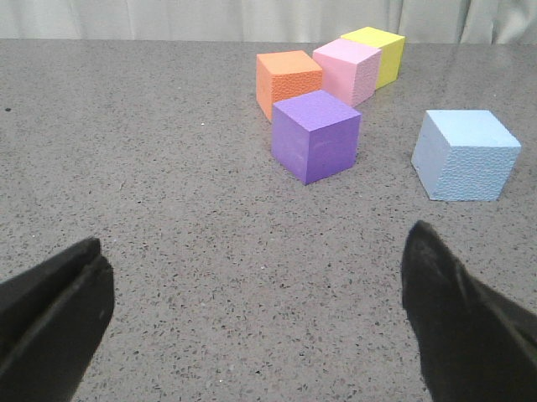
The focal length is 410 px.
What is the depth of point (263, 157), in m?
0.42
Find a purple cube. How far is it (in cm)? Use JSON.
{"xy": [315, 127], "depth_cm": 35.3}
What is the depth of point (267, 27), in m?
0.69
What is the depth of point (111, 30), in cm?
68.4
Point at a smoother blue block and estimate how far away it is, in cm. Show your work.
Pixel: (465, 155)
Endpoints: (466, 110), (466, 199)
Apparent span = 199 - 110 = 89 px
True span ≈ 8.1 cm
Depth = focal length * true span / apparent span = 410 * 8.1 / 89 = 37.3 cm
